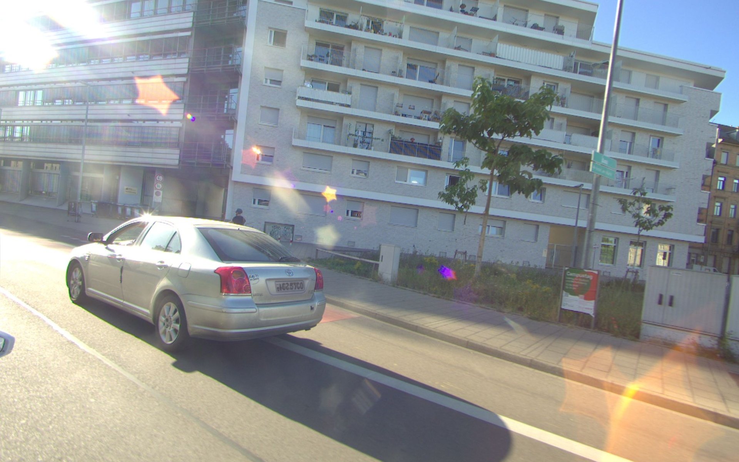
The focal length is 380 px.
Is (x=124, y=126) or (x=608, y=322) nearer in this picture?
(x=608, y=322)

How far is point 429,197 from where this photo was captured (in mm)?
29761

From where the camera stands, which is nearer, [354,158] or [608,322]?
[608,322]

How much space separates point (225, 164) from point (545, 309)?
77.6 ft

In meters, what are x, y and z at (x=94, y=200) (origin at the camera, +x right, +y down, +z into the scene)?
(-24.44, -3.46, 33.50)

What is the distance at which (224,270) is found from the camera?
386cm

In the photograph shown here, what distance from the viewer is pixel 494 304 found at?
380 inches

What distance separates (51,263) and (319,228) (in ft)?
67.1

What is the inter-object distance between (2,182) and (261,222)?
104 feet

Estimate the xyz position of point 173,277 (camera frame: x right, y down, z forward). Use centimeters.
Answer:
(-219, 39, 420)

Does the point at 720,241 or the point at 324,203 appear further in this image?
the point at 720,241

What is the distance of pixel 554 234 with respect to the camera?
121 feet

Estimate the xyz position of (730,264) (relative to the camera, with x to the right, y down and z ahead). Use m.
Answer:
(49.59, 3.09, 52.39)

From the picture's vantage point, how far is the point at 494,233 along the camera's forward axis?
103 feet

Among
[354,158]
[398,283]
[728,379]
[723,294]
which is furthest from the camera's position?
[354,158]

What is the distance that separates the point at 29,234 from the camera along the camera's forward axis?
1536 centimetres

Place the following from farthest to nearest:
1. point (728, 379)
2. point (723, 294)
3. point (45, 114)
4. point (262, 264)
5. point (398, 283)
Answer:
1. point (45, 114)
2. point (398, 283)
3. point (723, 294)
4. point (728, 379)
5. point (262, 264)

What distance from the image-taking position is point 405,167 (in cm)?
2935

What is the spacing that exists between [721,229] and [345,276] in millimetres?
62744

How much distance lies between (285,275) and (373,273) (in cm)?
792

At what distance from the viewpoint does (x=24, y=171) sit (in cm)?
3631

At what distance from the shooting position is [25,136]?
117 feet

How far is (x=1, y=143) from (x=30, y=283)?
43.7 m
